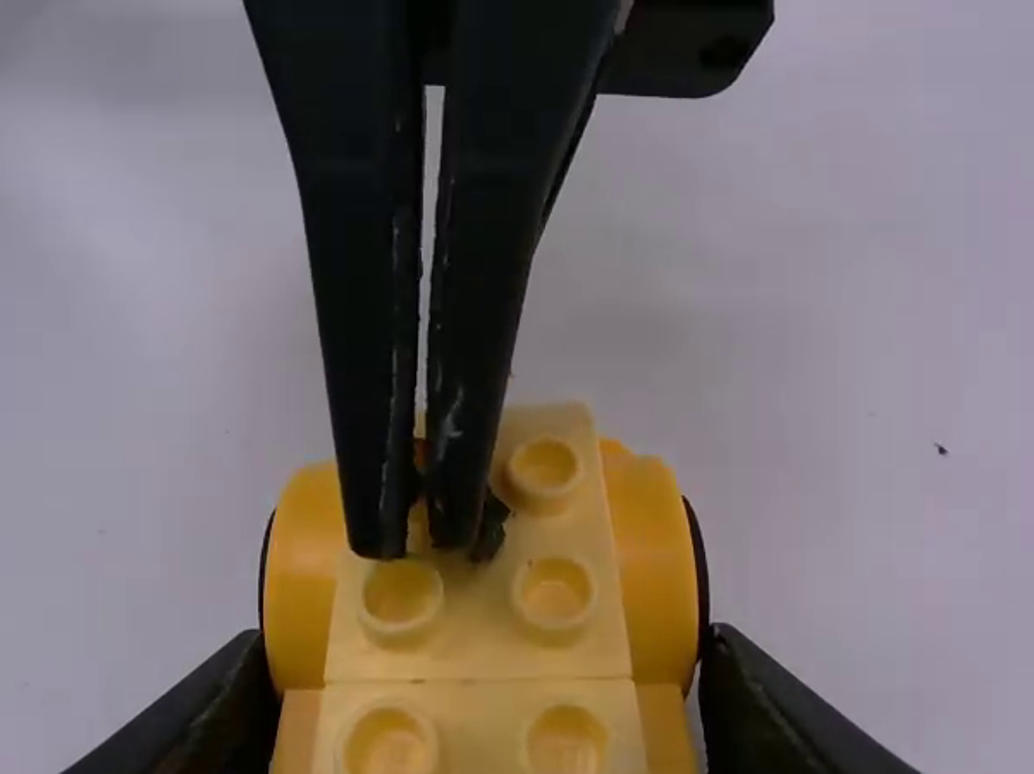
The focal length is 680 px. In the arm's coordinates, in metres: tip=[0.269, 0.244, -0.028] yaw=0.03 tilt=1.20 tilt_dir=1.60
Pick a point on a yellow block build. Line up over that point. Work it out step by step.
Yellow block build: at (479, 664)
Spot straight below the gripper: (490, 668)
Offset right in the picture ~ 0.000 m
Offset up in the picture ~ -0.011 m
Picture right, in the arm's axes = (cos(yaw), sin(yaw)) = (cos(0.03), sin(0.03)) = (1.000, 0.030)
Picture up, in the arm's axes = (-sin(yaw), cos(yaw)) = (-0.030, 1.000)
Move = offset right * picture right + offset up * picture up = 0.000 * (1.000, 0.030) + (-0.011) * (-0.030, 1.000) = (0.000, -0.011) m
New position = tip + move = (0.269, 0.244) + (0.000, -0.011) = (0.269, 0.233) m
Length of the move = sqrt(0.000**2 + (-0.011)**2) = 0.011 m
Lined up to begin with (within 0.02 m)? 0.011 < 0.02, so yes
